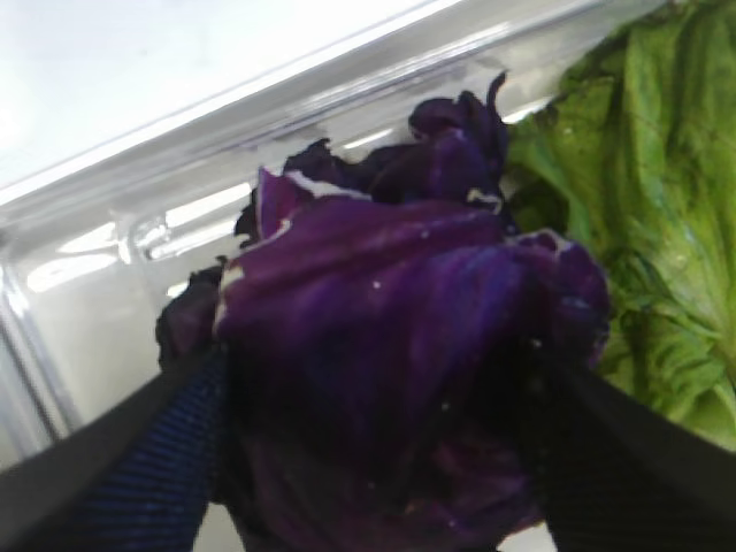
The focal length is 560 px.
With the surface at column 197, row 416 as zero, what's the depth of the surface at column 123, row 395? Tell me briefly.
The surface at column 123, row 395 sits 5.8 centimeters further back.

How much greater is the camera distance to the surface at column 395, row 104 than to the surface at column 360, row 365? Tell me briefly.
I'd say 4.3 centimeters.

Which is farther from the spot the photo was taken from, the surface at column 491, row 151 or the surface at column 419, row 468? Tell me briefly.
The surface at column 491, row 151 sits farther back.

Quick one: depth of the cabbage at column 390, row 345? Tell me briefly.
Looks like 10.4 centimeters.

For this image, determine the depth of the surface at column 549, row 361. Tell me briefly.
I'd say 10.3 centimeters.

